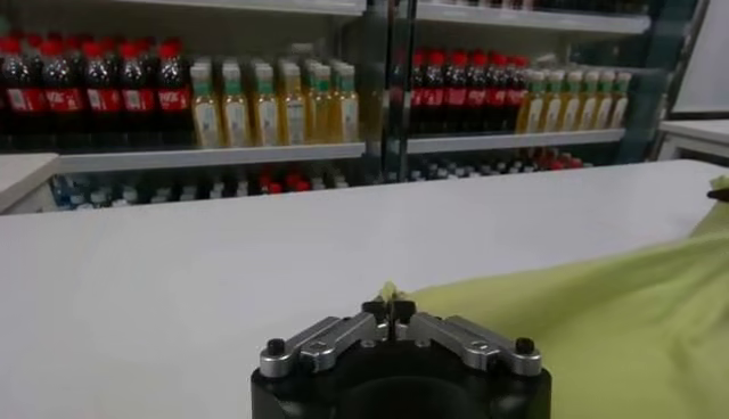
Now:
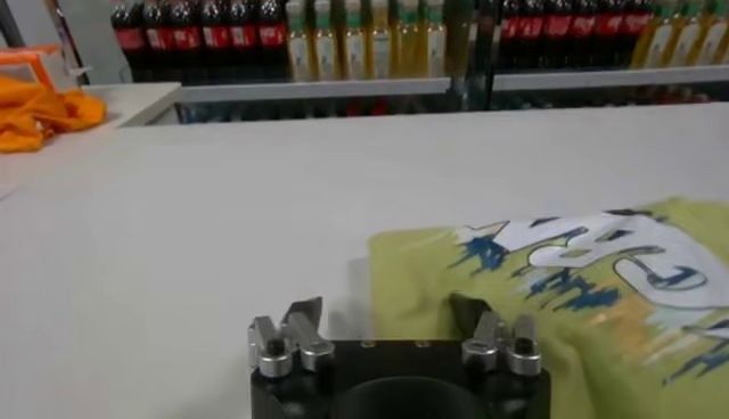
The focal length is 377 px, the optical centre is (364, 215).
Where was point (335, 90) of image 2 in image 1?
[247, 156]
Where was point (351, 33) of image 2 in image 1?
[263, 99]
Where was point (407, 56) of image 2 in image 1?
[321, 122]
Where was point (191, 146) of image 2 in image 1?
[83, 240]
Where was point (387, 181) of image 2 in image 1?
[347, 270]
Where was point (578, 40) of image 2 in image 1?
[473, 109]
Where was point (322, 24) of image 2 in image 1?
[232, 90]
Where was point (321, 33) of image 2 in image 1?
[231, 99]
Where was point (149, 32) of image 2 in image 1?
[11, 92]
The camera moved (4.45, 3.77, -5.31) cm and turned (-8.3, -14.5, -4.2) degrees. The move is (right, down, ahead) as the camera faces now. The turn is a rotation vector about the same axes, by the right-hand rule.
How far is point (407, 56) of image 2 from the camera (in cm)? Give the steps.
Match in image 1: (321, 122)
Lens distortion: small
Corrected for the turn = (321, 122) rotated by (8.3, 14.5, 4.2) degrees = (427, 61)
Parallax in x = 427 - 407 = 20 px
Pixels from centre = 427 - 364 = 63 px
Depth = (focal length * move right - pixels from centre * move ahead) / parallax = (377 * 4.45 - 63 * (-5.31)) / 20 = (1677.65 - (-334.53)) / 20 = 2012.18 / 20 = 100.6 cm
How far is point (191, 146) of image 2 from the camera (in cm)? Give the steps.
Match in image 1: (83, 240)
Lens distortion: small
Corrected for the turn = (83, 240) rotated by (8.3, 14.5, 4.2) degrees = (210, 171)
Parallax in y = 171 - 146 = 25 px
Pixels from centre = 171 - 215 = -44 px
Depth = (focal length * move down - pixels from centre * move ahead) / parallax = (377 * 3.77 - (-44) * (-5.31)) / 25 = (1421.29 - 233.64) / 25 = 1187.65 / 25 = 47.5 cm
